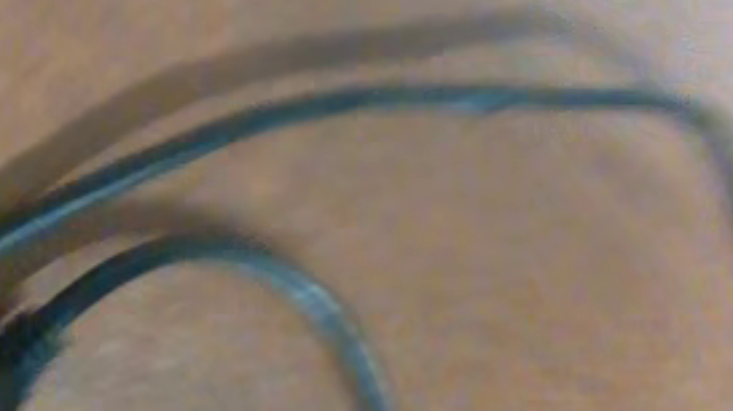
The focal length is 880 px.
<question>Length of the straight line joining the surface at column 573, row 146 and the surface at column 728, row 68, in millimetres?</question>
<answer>102 mm</answer>
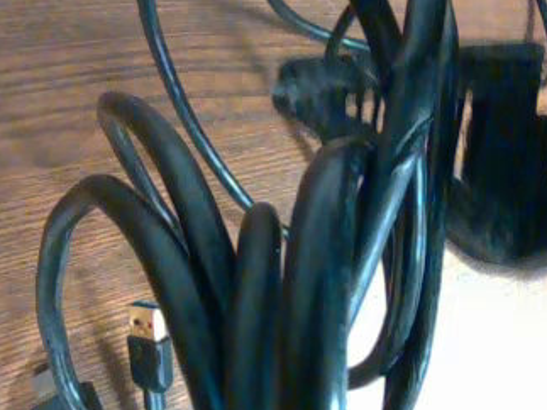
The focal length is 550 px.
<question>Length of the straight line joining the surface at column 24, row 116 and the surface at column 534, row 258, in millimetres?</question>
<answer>175 mm</answer>
